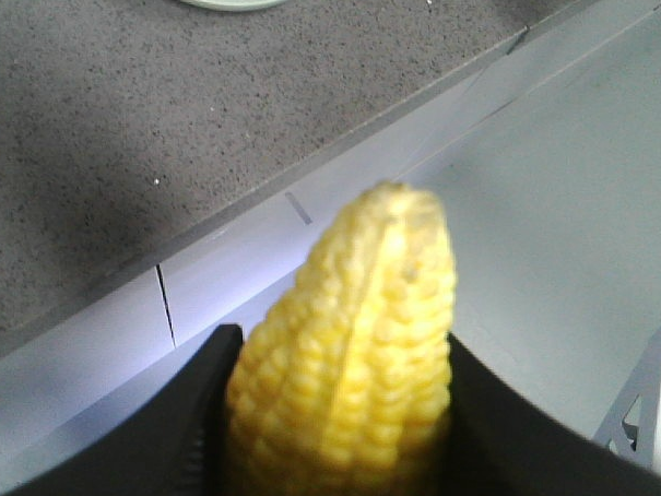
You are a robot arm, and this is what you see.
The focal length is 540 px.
| camera range to the spot at [648, 155] | 167.5 centimeters |
| nearest pick (the spot at [245, 393], the spot at [468, 292]) | The spot at [245, 393] |
| camera proximity the spot at [531, 456] vs the spot at [536, 149] | The spot at [531, 456] |
| the spot at [33, 314] depth (from camera) | 33.5 centimeters |
